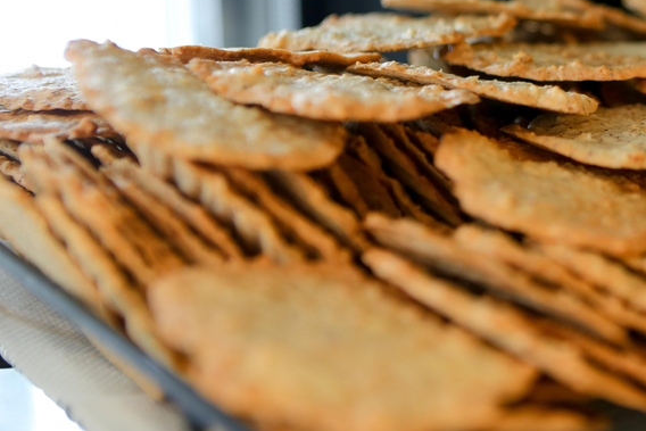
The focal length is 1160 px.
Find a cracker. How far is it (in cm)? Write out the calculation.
Position in the image: (333, 355)
Edge pixels: (149, 304), (518, 396)
Size in pixels = √((518 - 149)² + (396 - 304)²) = 380 px
Physical size ≈ 7.5 cm
Distance = focal length × physical size / size in pixels = 1160 × 7.5 / 380 = 22.9 cm
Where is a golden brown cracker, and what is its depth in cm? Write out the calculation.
Position in the image: (193, 114)
Edge pixels: (66, 55), (330, 162)
Size in pixels = √((330 - 66)² + (162 - 55)²) = 285 px
Physical size ≈ 6.5 cm
Distance = focal length × physical size / size in pixels = 1160 × 6.5 / 285 = 26.5 cm
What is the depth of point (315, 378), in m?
0.223
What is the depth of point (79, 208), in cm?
25.8
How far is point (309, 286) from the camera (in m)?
0.251
